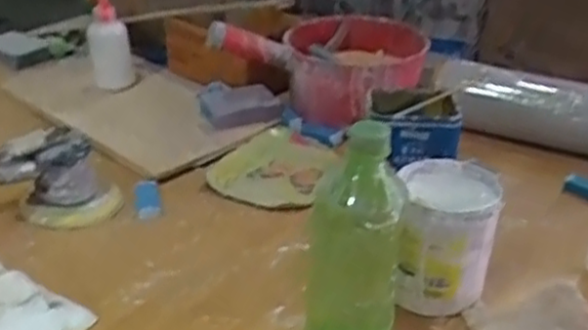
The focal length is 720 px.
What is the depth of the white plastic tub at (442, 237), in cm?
69.6
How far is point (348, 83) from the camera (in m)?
0.968
